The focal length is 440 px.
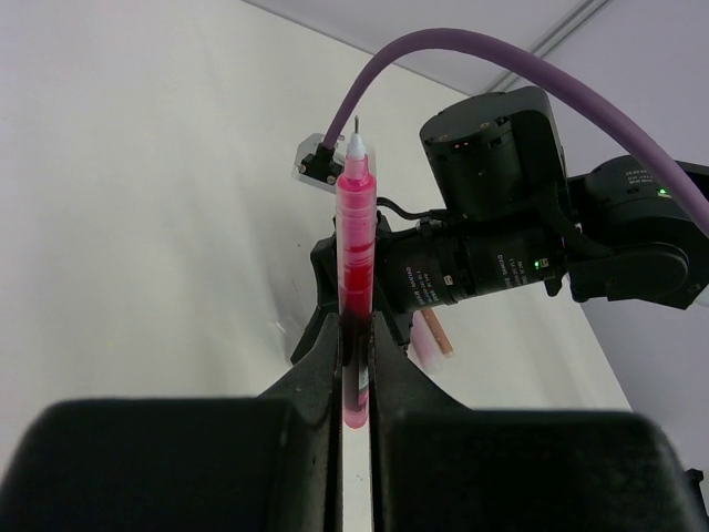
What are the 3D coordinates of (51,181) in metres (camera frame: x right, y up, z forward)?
(-0.220, 0.062, 0.305)

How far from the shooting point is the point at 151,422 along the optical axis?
0.034m

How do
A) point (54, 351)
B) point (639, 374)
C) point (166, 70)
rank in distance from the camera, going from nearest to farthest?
point (54, 351), point (166, 70), point (639, 374)

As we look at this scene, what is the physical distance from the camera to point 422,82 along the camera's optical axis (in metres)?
0.777

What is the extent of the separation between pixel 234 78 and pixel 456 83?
0.557m

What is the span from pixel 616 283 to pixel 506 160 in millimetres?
91

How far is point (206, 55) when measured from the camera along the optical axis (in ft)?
1.517

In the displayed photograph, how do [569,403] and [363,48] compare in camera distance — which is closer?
[569,403]

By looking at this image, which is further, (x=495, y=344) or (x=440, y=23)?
(x=440, y=23)

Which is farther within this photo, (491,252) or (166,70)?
(166,70)

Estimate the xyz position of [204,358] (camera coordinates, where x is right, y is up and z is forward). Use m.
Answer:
(-0.115, -0.066, 0.317)

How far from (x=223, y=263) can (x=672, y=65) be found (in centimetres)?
79.6

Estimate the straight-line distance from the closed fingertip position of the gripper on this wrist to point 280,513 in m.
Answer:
0.113

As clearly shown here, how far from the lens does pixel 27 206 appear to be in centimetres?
28.8

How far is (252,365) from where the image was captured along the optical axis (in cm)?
33.8

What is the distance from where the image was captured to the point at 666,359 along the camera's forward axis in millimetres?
729

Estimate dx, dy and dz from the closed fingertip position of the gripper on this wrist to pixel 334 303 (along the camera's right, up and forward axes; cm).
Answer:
(-1.6, -0.5, 14.2)

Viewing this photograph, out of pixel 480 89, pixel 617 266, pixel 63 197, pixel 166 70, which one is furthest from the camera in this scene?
pixel 480 89

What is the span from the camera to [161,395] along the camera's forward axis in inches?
11.34

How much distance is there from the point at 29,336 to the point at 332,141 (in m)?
0.217

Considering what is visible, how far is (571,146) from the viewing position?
0.839 metres

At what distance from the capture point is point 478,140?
0.710 feet

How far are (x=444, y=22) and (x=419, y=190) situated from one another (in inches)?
13.52

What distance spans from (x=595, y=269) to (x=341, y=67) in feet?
1.688

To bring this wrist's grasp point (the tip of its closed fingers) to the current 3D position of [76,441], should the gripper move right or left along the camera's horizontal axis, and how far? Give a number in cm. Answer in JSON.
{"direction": "left", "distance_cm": 2.0}

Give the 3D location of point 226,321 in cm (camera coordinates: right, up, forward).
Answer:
(-10.5, -4.2, 34.0)

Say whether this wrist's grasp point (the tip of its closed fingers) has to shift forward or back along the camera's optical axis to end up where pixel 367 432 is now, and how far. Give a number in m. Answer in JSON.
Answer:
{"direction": "back", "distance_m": 0.107}
